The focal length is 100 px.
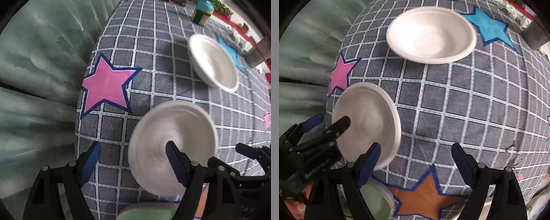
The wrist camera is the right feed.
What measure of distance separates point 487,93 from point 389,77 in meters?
0.163

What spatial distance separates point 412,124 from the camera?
6.15 inches

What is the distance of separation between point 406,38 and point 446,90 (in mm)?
112

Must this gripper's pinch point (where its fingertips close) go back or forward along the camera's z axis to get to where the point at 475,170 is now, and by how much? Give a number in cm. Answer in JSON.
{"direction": "back", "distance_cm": 6.8}

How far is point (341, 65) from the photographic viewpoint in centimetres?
17.9

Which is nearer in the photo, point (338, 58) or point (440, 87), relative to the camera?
point (440, 87)

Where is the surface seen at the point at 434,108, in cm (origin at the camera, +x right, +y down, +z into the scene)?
(2.8, -0.8, 15.1)

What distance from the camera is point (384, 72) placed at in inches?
6.40

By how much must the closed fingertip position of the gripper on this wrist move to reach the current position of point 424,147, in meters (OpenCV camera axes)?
(0.013, 0.016, 0.025)

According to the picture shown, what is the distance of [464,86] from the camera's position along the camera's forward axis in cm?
14.3

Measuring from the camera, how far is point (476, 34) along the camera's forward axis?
13.3 cm

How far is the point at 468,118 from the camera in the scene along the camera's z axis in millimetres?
143

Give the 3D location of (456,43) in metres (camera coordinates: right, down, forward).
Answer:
(0.069, -0.116, 0.132)

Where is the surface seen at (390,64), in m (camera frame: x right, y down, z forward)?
(-0.041, -0.083, 0.161)

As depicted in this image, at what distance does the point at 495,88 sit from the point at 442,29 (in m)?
0.141

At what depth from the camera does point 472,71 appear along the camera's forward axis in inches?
5.51

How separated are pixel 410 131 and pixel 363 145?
0.092m

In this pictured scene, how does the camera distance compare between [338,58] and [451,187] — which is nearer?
[451,187]

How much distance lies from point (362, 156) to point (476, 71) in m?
0.191

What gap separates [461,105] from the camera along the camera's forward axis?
0.145 metres

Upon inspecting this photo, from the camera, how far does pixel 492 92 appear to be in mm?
135

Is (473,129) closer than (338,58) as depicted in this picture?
Yes

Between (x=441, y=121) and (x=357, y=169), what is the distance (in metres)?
0.125

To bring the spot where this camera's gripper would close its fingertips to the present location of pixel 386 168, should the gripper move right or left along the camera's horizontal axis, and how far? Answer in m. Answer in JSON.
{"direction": "left", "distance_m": 0.052}

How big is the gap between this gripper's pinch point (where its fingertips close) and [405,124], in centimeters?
3.8
